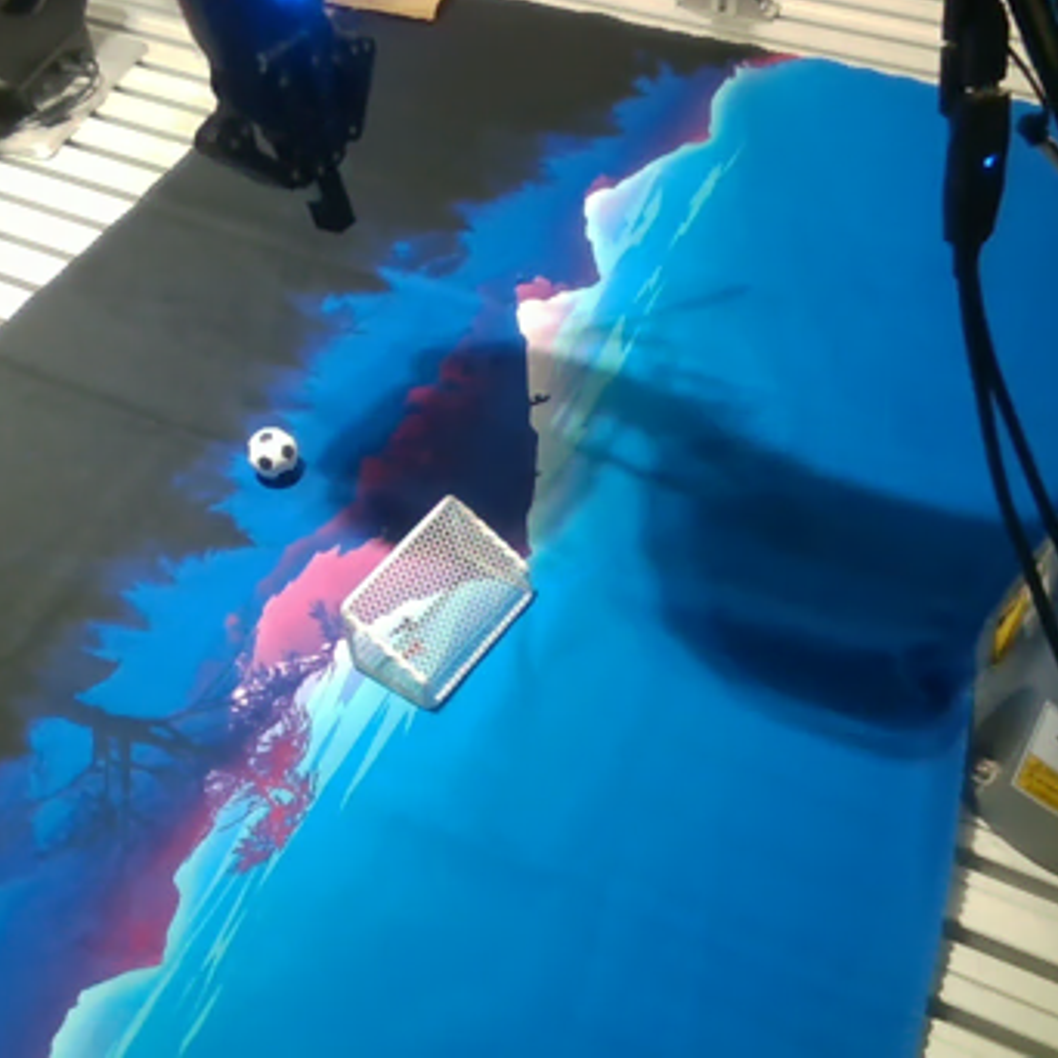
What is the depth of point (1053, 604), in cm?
70.5
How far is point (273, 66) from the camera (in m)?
0.75
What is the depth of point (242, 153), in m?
0.75
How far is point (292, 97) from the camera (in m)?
0.76
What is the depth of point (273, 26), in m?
0.72
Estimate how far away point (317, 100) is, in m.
0.78
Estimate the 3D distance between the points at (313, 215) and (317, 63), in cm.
9.1
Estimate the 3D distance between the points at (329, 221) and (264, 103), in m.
0.09
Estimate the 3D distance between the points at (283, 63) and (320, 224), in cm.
9.7
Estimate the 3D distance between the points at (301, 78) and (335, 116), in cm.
2.9
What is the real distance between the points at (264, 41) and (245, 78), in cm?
2.7
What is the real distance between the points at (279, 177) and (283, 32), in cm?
8.3
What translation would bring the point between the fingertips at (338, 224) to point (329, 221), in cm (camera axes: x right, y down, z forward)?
-0.4, 0.1, -1.5
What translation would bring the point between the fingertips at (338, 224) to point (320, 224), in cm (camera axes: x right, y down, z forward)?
-0.9, 0.3, -1.6
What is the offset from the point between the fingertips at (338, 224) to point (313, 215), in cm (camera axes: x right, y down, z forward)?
-1.3, -0.3, -1.5
